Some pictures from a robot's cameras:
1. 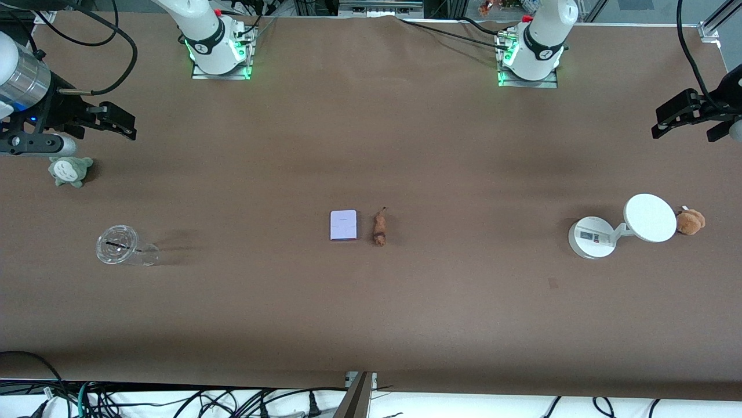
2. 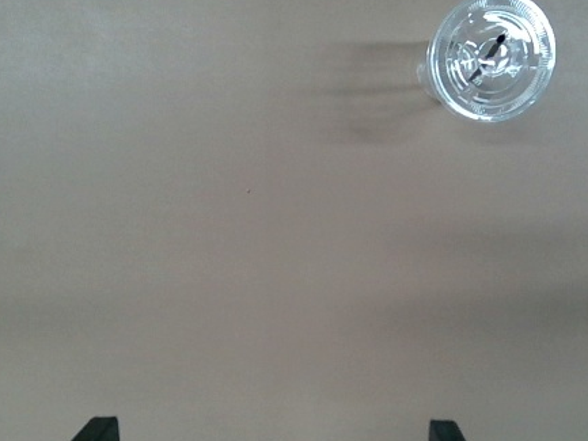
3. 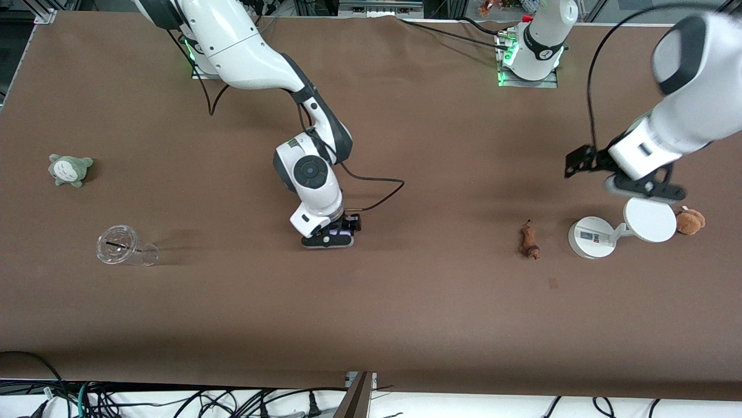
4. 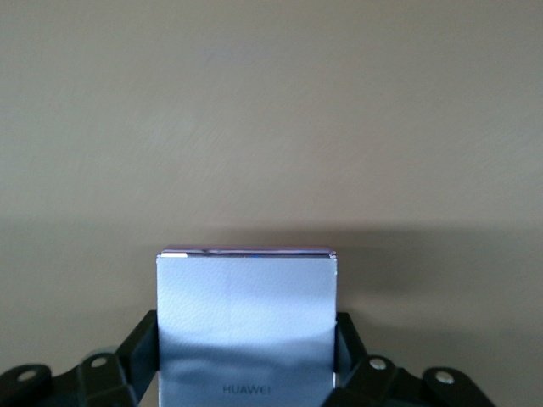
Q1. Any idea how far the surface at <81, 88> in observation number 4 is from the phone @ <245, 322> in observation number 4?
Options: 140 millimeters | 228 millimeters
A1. 140 millimeters

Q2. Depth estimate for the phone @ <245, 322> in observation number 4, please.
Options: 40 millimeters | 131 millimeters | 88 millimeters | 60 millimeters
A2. 131 millimeters

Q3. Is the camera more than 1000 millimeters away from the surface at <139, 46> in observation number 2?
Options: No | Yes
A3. No

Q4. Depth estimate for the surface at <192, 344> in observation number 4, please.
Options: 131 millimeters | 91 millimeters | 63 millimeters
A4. 131 millimeters

